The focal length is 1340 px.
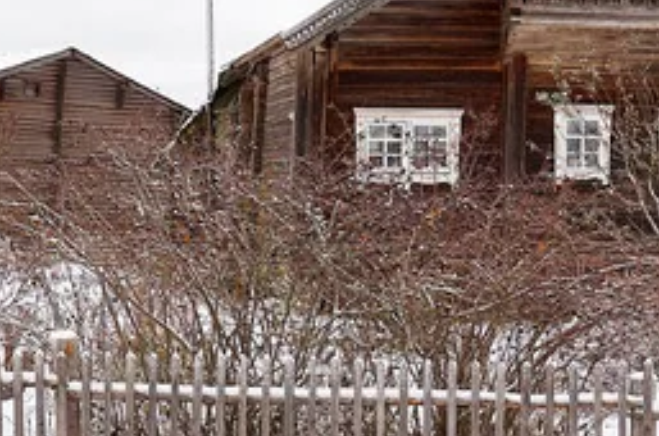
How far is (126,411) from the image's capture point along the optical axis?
8.56 meters

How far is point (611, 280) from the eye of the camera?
32.1 feet

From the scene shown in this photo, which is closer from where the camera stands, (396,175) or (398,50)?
(396,175)

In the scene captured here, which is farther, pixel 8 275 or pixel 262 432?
pixel 8 275

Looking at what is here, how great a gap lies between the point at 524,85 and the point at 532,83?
0.50 feet

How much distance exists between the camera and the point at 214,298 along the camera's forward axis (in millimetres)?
9263

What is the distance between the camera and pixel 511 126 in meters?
19.6

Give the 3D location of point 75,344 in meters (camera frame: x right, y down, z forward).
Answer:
(-1.60, 0.80, 8.56)

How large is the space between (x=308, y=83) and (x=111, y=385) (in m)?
11.7

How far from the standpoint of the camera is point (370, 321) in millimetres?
9184

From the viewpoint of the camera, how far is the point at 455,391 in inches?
324

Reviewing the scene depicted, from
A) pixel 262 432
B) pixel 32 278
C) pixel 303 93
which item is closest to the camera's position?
pixel 262 432

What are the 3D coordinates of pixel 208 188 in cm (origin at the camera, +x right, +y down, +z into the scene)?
(-87, -21, 970)

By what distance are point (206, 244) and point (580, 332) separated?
2597mm

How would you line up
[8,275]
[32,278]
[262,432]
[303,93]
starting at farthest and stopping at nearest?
[303,93], [8,275], [32,278], [262,432]

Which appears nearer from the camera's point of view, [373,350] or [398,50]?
[373,350]

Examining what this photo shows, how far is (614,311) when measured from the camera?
928 centimetres

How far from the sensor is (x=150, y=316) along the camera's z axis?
9.14 metres

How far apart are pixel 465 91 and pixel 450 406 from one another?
12.1 meters

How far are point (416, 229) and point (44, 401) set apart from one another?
8.85ft

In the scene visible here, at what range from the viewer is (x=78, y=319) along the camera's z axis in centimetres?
983

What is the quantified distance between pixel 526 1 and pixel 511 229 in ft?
32.7

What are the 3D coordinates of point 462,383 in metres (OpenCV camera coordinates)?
(0.89, 1.10, 8.97)
